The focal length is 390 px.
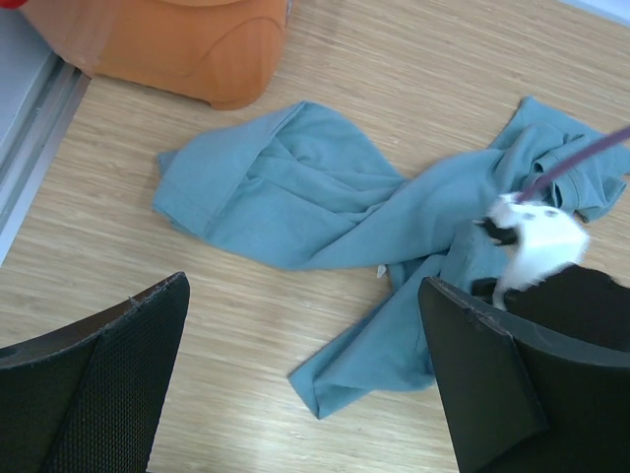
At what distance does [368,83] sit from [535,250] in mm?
303

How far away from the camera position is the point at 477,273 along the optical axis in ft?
1.134

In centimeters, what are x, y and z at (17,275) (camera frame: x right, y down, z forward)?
(-26.5, 3.3, 33.9)

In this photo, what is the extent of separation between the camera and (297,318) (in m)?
0.376

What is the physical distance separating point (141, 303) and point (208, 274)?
26.5 centimetres

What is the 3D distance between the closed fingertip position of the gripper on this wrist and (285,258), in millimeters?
240

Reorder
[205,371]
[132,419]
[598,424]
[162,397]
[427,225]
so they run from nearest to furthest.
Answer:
[598,424]
[132,419]
[162,397]
[205,371]
[427,225]

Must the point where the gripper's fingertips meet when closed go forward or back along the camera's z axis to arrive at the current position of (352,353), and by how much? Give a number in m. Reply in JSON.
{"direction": "forward", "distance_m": 0.212}

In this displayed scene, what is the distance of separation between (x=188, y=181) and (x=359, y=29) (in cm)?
30.7

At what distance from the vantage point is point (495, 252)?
349 mm

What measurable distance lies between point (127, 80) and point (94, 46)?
0.047m

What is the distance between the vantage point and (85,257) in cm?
35.4

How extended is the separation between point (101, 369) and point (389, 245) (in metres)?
0.333

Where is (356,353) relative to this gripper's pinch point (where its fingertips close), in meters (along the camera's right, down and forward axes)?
(0.042, 0.089, 0.212)

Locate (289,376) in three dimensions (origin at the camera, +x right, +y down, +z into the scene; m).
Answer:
(-0.024, 0.128, 0.358)

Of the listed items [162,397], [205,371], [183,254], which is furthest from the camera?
[183,254]

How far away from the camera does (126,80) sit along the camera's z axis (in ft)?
1.260

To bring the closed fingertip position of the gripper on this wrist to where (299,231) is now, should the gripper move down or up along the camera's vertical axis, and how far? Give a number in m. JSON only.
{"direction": "up", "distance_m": 0.026}

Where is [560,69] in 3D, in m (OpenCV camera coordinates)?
(0.341, -0.236, 0.533)

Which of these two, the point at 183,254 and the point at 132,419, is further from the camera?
the point at 183,254

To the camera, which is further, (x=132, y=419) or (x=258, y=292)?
(x=258, y=292)

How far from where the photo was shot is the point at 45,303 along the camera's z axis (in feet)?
1.108

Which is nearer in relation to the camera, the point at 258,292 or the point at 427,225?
the point at 258,292

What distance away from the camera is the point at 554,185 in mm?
420

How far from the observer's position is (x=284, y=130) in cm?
40.6

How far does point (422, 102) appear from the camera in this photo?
0.472 meters

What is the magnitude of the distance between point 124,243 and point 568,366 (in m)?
0.373
